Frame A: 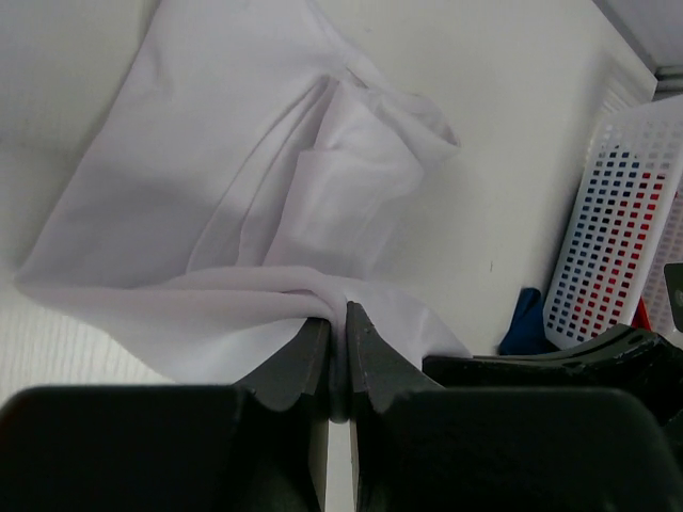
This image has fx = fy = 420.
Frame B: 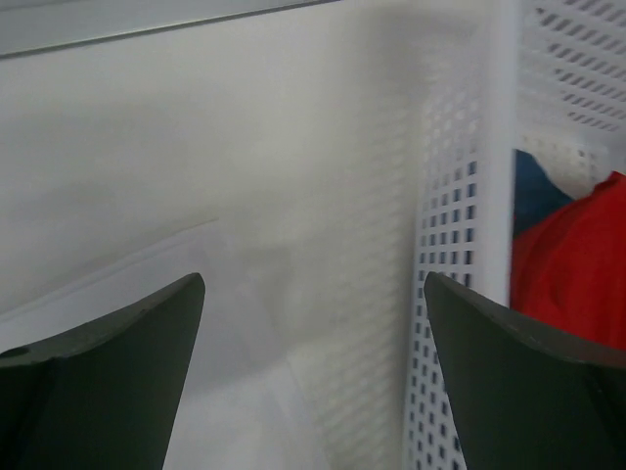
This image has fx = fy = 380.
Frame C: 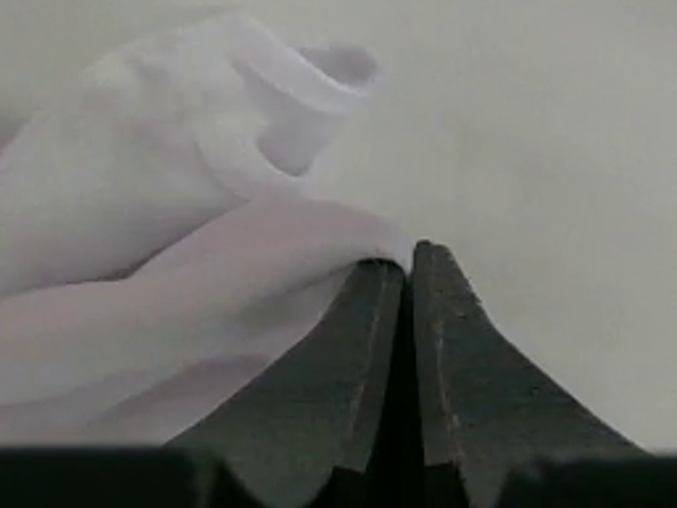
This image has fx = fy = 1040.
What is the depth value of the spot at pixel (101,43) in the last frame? It's about 448 millimetres away.
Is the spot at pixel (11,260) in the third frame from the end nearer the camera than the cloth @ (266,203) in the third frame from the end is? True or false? True.
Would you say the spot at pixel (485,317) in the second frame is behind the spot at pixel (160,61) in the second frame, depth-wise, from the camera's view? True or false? False.
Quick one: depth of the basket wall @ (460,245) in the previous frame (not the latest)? It's about 179 millimetres away.
